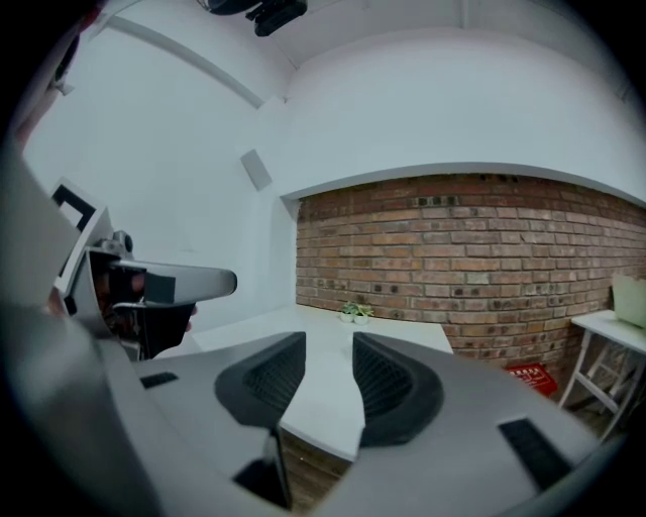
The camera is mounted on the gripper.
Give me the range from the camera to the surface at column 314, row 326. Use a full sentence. From where the picture was taken, the surface at column 314, row 326 is about 23.8 in away.
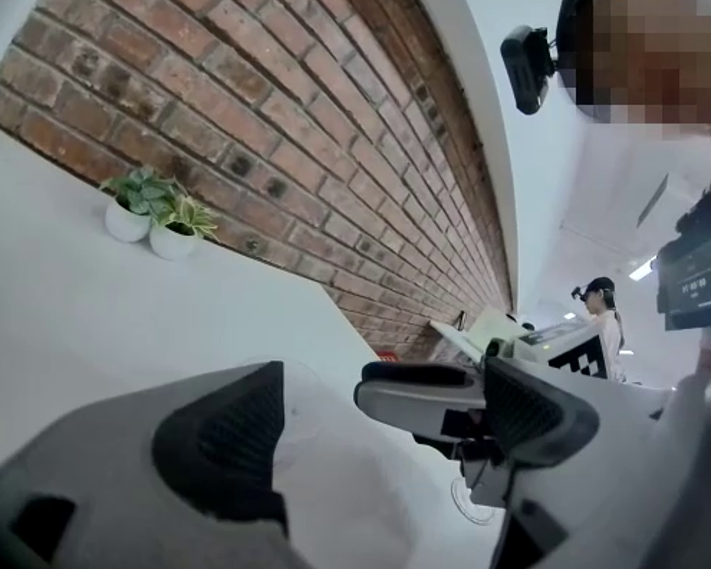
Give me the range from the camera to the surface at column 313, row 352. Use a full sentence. From where the picture was taken, the surface at column 313, row 352 is about 12.0 in away.
